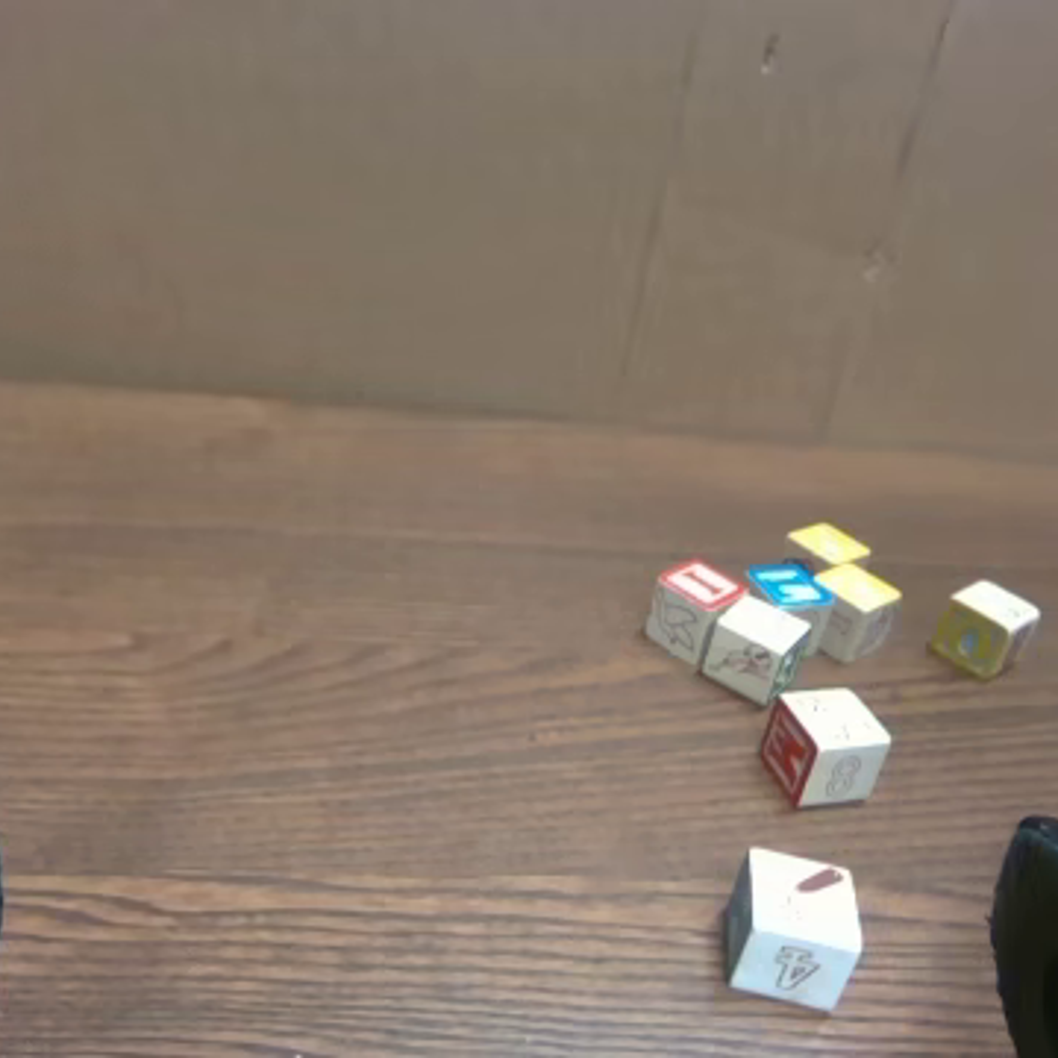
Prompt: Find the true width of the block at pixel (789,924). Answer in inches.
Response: 1.5 in

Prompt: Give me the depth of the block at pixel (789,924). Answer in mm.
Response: 265 mm

